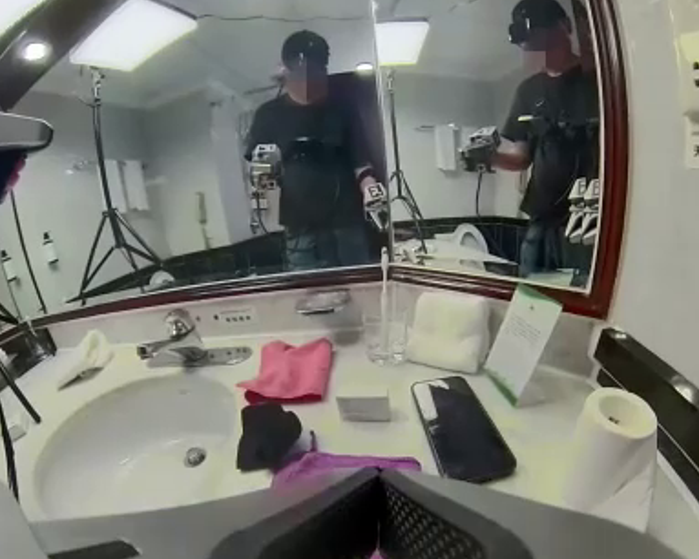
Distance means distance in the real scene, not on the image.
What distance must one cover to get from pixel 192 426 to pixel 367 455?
27.4cm

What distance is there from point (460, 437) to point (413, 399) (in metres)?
0.097

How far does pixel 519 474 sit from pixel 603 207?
34.0cm

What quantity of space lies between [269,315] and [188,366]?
20.4cm

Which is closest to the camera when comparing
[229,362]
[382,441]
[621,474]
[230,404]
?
[621,474]

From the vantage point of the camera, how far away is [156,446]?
0.313 metres

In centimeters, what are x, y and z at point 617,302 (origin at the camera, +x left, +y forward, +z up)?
(-35.0, 26.4, -1.5)

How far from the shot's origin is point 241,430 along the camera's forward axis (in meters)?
0.327

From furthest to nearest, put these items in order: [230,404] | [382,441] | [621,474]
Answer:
[230,404]
[382,441]
[621,474]

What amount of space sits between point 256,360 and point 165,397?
0.185 meters

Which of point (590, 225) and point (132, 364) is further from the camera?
point (132, 364)

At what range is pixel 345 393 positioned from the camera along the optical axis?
328 millimetres

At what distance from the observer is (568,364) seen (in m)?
0.327

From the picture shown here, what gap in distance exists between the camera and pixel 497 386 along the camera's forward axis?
336 millimetres

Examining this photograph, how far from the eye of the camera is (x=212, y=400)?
40.6 cm

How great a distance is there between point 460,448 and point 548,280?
27.6cm

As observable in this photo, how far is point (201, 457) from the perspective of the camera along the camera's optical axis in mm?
288

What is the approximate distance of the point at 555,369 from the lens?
341mm

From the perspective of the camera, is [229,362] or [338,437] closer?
[338,437]

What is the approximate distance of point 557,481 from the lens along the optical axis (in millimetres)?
178

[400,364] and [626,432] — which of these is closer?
[626,432]

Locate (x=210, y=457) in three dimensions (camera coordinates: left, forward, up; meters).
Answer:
(0.183, 0.287, -0.216)

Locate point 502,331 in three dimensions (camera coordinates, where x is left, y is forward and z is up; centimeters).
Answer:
(-22.1, 35.4, -7.0)
